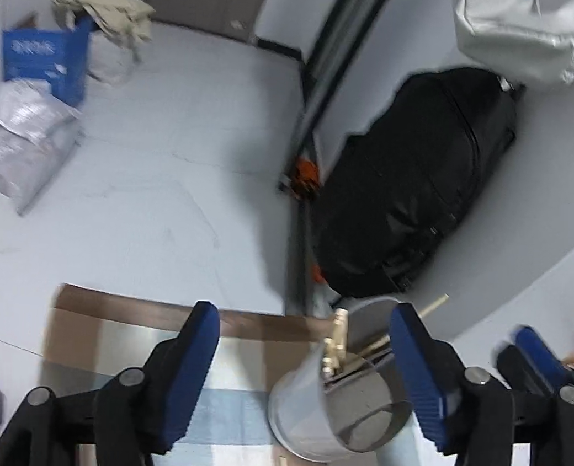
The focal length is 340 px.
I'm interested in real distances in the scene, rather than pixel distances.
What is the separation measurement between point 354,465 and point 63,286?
15.45 inches

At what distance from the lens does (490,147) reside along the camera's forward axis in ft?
1.334

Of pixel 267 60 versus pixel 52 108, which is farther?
pixel 267 60

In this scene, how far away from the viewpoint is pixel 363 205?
1.838 feet

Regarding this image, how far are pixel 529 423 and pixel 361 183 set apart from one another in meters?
0.541

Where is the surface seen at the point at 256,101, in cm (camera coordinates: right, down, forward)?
(-15.8, -65.6, 161.4)

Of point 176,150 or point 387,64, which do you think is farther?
point 176,150

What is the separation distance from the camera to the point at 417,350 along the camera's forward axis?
93 millimetres

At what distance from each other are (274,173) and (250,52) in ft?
4.097

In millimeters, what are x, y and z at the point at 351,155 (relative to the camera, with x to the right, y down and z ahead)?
(126, -154, 653)

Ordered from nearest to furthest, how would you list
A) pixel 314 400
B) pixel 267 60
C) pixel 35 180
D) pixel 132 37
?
1. pixel 314 400
2. pixel 35 180
3. pixel 132 37
4. pixel 267 60

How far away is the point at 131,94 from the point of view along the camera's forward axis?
1.301m

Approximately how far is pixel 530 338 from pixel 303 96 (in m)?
1.870

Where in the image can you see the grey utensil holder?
(331, 413)

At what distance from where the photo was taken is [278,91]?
176.9 centimetres

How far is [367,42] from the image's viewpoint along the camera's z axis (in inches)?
42.62

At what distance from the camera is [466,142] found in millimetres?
404

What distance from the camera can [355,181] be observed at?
1.992 ft
